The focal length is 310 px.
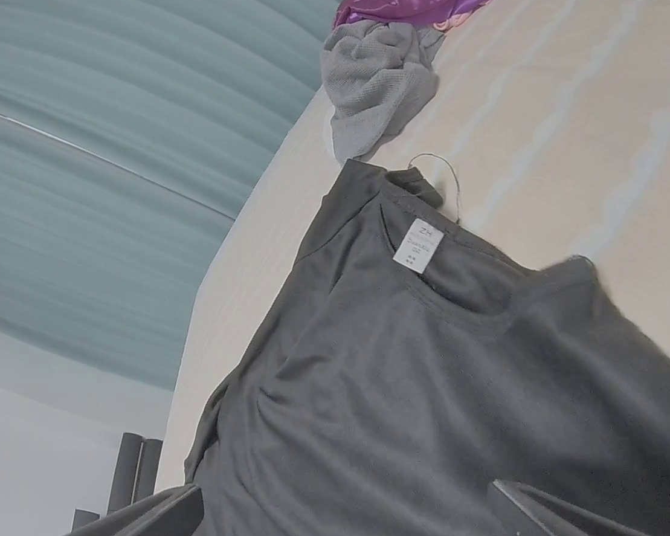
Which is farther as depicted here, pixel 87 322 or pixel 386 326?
pixel 87 322

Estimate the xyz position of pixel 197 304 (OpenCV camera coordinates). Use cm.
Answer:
(-63.6, 15.3, 137.3)

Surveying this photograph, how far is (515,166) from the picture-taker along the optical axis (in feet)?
0.64

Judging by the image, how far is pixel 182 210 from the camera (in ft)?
5.41

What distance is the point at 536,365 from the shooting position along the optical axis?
0.385ft

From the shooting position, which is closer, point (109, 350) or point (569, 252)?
point (569, 252)

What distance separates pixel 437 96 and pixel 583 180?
0.23m

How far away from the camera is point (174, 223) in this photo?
1678mm

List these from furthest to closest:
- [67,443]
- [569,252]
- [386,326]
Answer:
[67,443]
[386,326]
[569,252]

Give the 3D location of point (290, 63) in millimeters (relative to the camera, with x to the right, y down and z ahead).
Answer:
(-205, -964, 1376)

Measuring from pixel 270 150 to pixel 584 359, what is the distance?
1.65 meters

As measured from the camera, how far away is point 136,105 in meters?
1.32

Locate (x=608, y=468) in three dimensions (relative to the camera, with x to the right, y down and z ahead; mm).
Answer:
(100, 66, 74)

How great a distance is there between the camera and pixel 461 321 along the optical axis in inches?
6.56

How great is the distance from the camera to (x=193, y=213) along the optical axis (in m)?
1.67

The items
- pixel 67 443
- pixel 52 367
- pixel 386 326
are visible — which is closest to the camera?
pixel 386 326

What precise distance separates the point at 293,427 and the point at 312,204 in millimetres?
349

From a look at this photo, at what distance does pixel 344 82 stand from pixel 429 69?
0.11 m

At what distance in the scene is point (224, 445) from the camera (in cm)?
36.7

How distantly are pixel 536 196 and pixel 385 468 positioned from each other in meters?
0.19

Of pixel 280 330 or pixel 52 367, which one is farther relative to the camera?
pixel 52 367

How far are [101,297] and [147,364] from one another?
707 millimetres

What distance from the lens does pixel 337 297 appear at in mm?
288
